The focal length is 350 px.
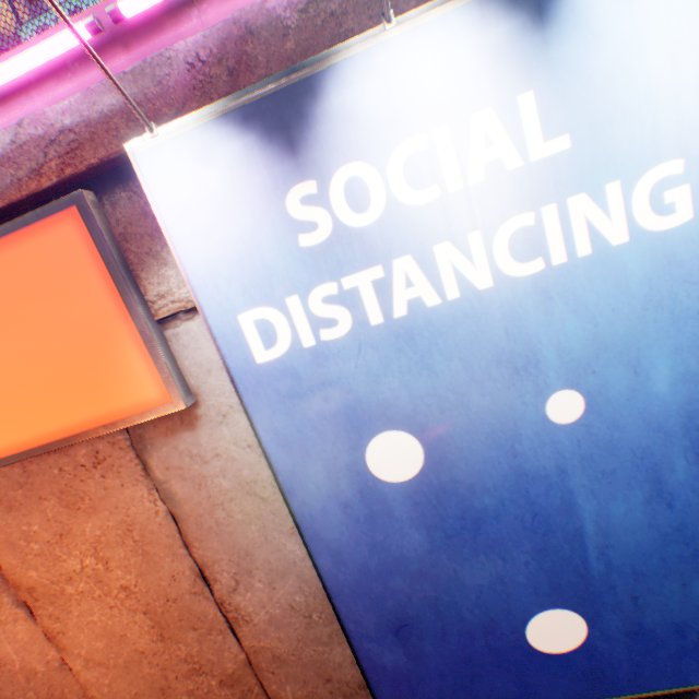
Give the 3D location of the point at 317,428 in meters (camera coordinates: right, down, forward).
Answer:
(-0.19, 0.48, 2.10)

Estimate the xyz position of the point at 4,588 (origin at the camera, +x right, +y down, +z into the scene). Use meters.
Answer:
(-3.51, 2.43, 3.56)

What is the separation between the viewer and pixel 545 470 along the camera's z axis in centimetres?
206

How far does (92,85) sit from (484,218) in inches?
120

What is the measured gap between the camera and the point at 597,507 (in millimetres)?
2098

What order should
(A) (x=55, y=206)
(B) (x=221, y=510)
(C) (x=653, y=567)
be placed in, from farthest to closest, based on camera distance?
1. (B) (x=221, y=510)
2. (A) (x=55, y=206)
3. (C) (x=653, y=567)

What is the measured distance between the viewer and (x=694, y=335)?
71.3 inches

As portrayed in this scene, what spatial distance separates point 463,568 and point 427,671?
95cm

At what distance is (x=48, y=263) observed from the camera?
2506 mm

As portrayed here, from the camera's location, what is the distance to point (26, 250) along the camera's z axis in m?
2.49

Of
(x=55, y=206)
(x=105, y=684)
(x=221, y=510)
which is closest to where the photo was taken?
(x=55, y=206)

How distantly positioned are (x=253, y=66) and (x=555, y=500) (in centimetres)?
315

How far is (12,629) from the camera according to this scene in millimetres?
3699

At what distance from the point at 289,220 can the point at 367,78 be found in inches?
28.9

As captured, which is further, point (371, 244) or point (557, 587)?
point (557, 587)

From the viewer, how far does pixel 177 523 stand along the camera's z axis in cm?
321

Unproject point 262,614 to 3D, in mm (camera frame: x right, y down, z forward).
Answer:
(-841, 2565, 3385)

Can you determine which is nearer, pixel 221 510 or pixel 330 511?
pixel 330 511

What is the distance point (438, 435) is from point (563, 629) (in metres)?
1.68

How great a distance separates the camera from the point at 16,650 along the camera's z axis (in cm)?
378

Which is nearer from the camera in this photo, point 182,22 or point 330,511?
point 330,511

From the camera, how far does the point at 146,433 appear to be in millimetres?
2973

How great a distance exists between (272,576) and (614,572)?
8.87 feet
